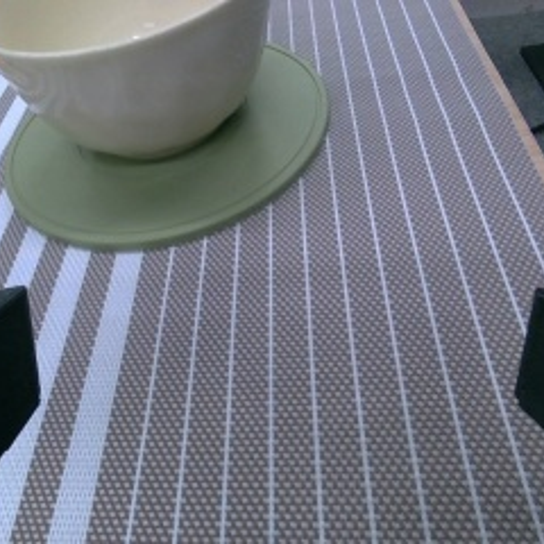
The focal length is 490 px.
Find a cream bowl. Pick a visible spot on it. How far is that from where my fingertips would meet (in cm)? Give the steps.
Where the fingertips would meet: pixel (273, 300), depth ≈ 11.2 cm
Cream bowl: pixel (130, 71), depth ≈ 16.3 cm
Ahead = object depth − fingertip depth = 16.3 − 11.2 = 5.1 cm
Right of the fingertips ≈ -4.3 cm
Down from the fingertips ≈ -7.3 cm
Distance = √(ahead² + right² + down²) = √(5.1² + (-4.3)² + (-7.3)²) = 9.9 cm
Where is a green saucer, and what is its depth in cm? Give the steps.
Pixel: (103, 200)
Opposite edges: (17, 207), (327, 112)
Size in pixels = √((327 − 17)² + (207 − 112)²) = 324 px
True size ≈ 14.5 cm
Depth = focal length × true size / size in pixels = 490 × 14.5 / 324 = 21.9 cm
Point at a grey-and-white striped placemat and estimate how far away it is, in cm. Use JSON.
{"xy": [279, 357], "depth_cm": 15.7}
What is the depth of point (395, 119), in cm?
21.9
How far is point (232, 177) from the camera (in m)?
0.207
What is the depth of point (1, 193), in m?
0.236
